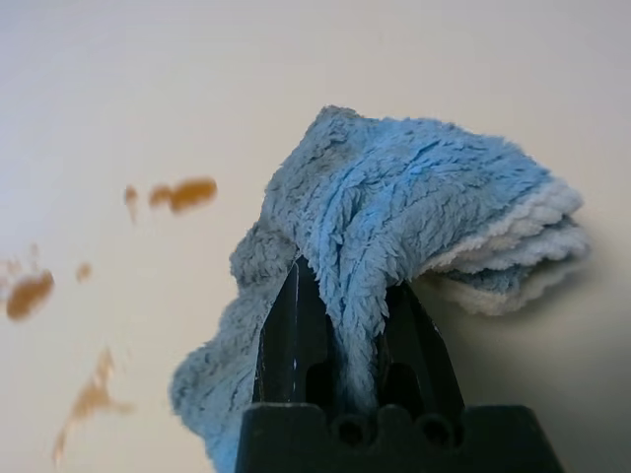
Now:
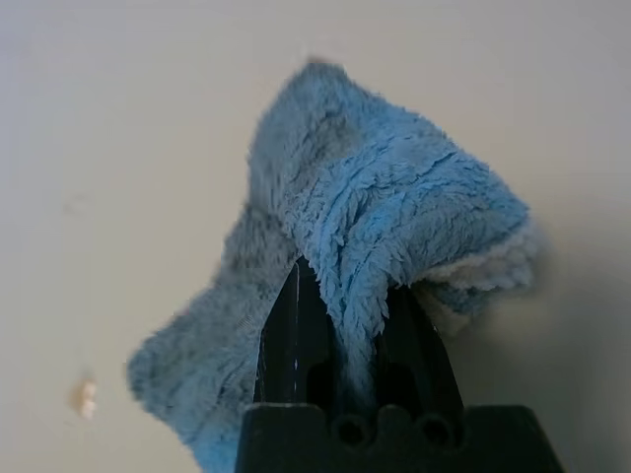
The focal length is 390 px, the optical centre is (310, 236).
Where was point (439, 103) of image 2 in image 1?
[602, 120]
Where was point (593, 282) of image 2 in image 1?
out of view
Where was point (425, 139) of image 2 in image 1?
moved
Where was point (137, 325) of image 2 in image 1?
hidden
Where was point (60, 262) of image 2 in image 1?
hidden
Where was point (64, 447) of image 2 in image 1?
out of view
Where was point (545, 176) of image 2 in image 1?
out of view
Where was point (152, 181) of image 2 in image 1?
hidden
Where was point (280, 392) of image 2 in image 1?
on the gripper
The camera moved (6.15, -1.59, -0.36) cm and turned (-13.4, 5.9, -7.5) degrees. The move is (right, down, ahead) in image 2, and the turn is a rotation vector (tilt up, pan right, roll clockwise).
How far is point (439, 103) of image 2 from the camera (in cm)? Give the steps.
Same point in image 1: (602, 120)
Lens distortion: small
Without the rotation = (602, 120) rotated by (13.4, -5.9, 7.5) degrees = (584, 64)
Shift in x = 584 − 439 = 145 px
Pixels from centre = 584 − 310 = 274 px
Depth = (focal length × move right − pixels from centre × move ahead) / shift = (390 × 6.15 − 274 × (-0.36)) / 145 = (2398.5 − (-98.64)) / 145 = 2497.14 / 145 = 17.2 cm
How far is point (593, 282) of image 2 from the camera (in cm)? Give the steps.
Same point in image 1: out of view, so can't triangulate
Estimated depth ≈ 13.5 cm
